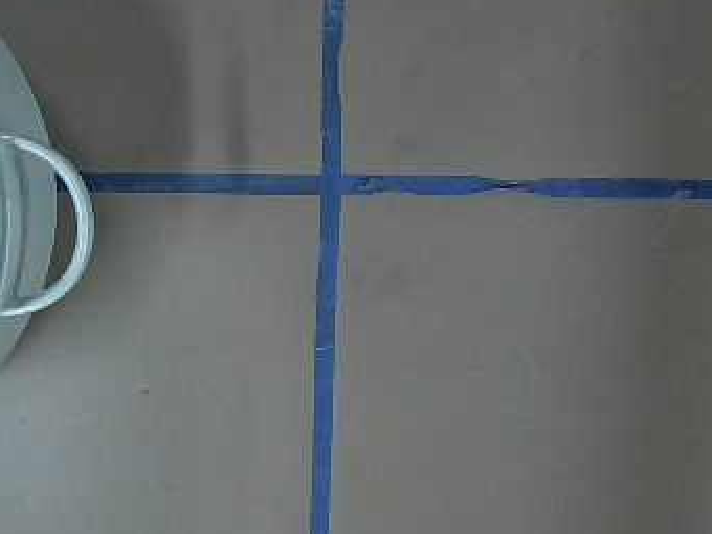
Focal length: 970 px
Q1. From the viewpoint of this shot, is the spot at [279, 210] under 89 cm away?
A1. Yes

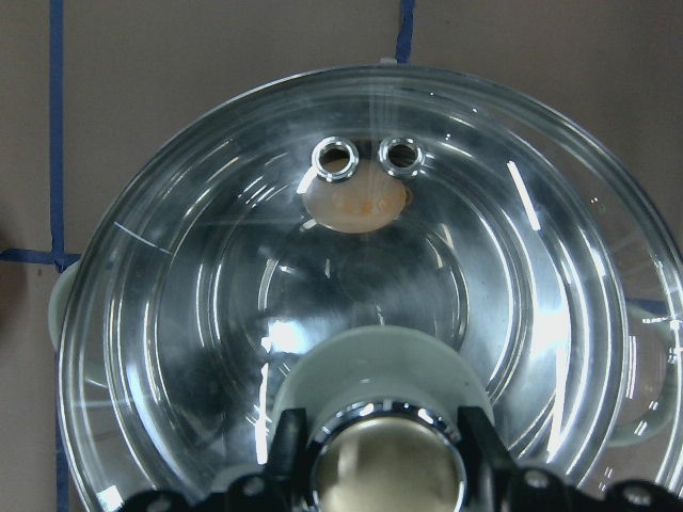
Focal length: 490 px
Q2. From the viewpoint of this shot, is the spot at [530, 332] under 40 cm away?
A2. Yes

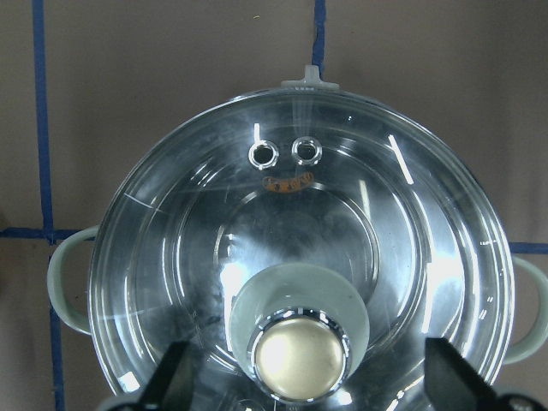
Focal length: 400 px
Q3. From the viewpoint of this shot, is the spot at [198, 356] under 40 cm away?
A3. Yes

